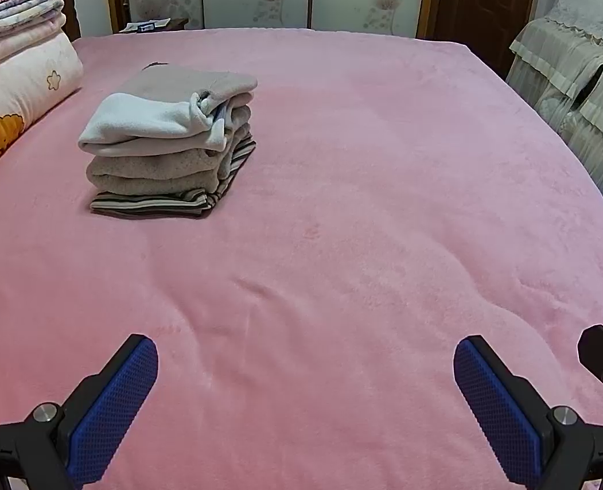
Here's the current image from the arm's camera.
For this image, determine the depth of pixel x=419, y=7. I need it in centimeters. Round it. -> 179
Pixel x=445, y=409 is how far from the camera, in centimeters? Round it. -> 32
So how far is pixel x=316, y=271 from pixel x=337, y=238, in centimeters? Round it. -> 7
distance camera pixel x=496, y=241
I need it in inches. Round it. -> 20
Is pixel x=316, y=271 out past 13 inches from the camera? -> Yes.
